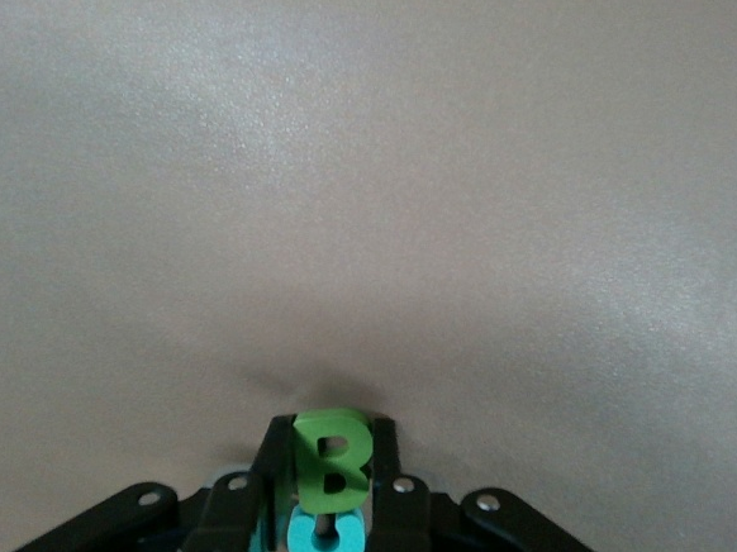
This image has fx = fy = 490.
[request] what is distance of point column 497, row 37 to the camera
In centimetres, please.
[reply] 14.4 centimetres
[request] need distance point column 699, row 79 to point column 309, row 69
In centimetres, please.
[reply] 11.5 centimetres
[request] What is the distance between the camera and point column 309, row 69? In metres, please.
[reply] 0.145 metres
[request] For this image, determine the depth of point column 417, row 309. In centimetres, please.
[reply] 15.2 centimetres
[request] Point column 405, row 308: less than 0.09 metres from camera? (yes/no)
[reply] No
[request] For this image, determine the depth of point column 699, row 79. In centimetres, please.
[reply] 14.5 centimetres
